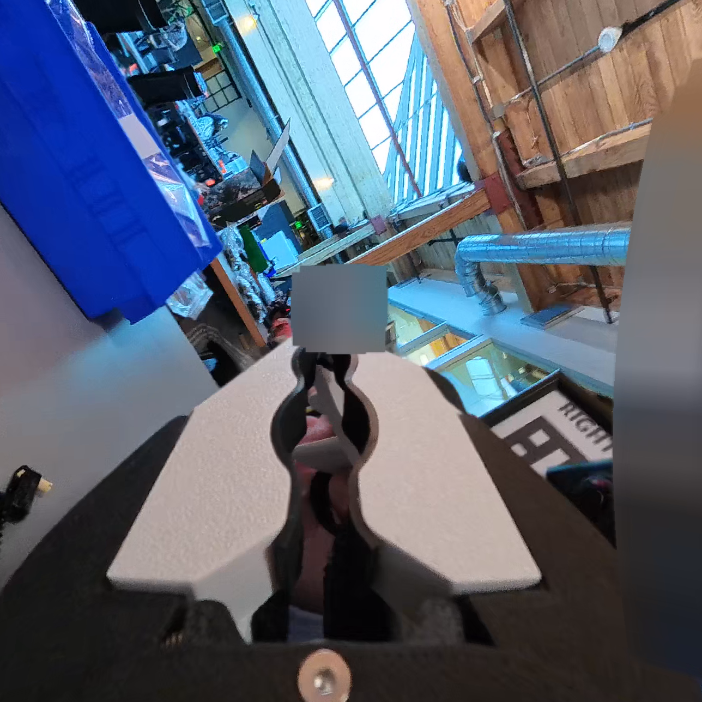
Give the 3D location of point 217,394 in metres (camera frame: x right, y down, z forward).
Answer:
(-0.031, 0.011, 0.099)

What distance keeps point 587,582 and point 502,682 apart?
0.023 meters

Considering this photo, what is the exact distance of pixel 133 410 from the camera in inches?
12.82

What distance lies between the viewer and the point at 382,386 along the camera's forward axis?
0.104m

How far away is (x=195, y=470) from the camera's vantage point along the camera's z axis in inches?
3.08

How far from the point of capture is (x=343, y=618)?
0.594ft

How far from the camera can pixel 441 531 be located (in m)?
0.069

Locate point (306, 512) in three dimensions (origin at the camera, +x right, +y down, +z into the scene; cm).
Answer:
(-2.3, 8.5, 21.9)

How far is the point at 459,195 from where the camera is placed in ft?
17.029

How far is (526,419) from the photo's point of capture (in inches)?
26.23

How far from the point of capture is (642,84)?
3030mm

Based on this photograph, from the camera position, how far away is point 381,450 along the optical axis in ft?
0.279

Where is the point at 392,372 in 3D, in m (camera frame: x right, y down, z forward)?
(0.010, 0.006, 0.109)
